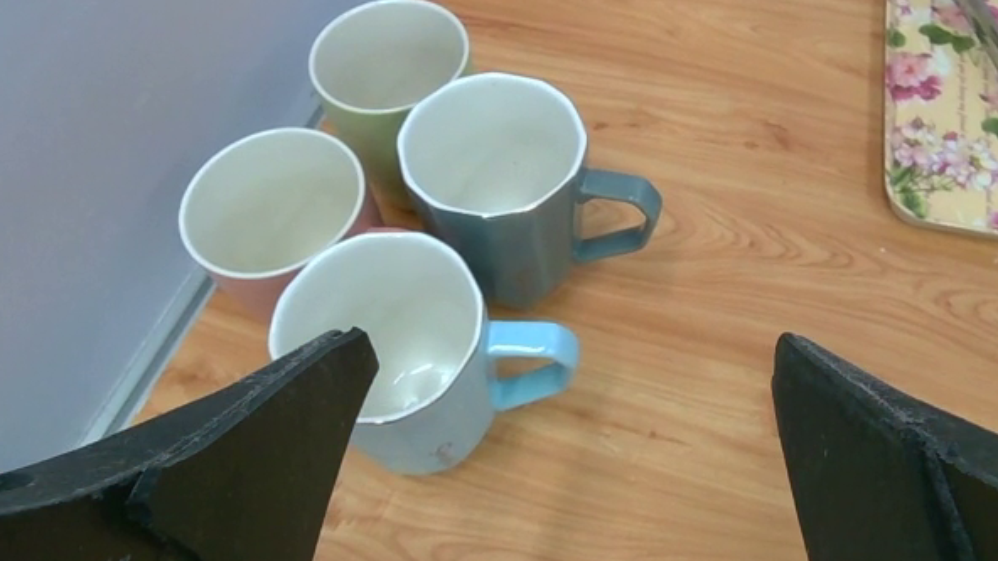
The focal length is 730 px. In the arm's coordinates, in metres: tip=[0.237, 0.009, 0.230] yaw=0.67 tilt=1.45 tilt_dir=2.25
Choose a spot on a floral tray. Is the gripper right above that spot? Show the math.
Floral tray: at (975, 181)
Going straight down, the gripper lands at: (586, 556)
Gap right in the picture ≈ 0.234 m
Gap up in the picture ≈ 0.210 m
Picture right, in the arm's axes = (cos(yaw), sin(yaw)) = (cos(0.67), sin(0.67)) = (0.784, 0.621)
Picture up, in the arm's axes = (-sin(yaw), cos(yaw)) = (-0.621, 0.784)
Move = gap right × picture right + gap up × picture up = 0.234 × (0.784, 0.621) + 0.210 × (-0.621, 0.784) = (0.053, 0.310) m
Goal = tip + move = (0.237, 0.009) + (0.053, 0.310) = (0.290, 0.319) m
Length of the move = √(0.053² + 0.310²) = 0.314 m
Lined up (within 0.02 m)? 0.314 ≥ 0.02, so no
